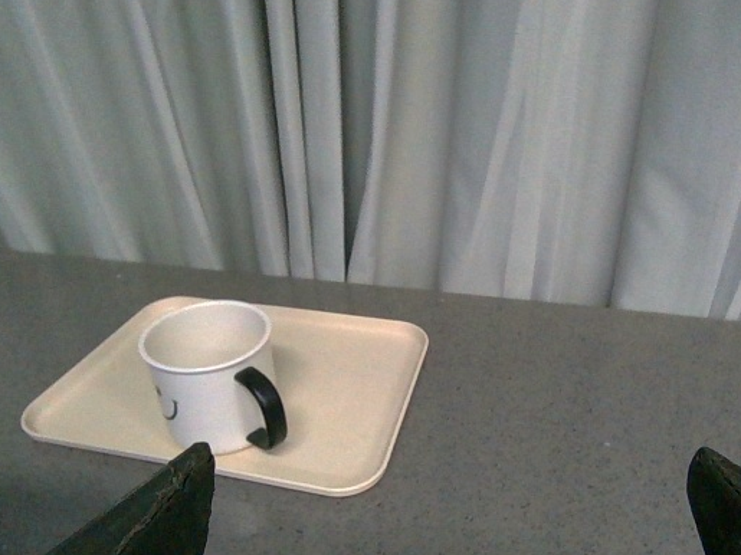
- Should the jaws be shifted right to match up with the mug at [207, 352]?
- Nope.
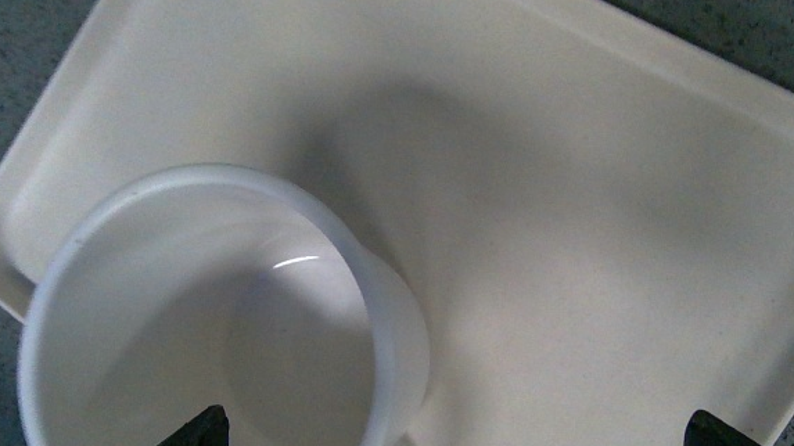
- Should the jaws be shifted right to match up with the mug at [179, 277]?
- Nope.
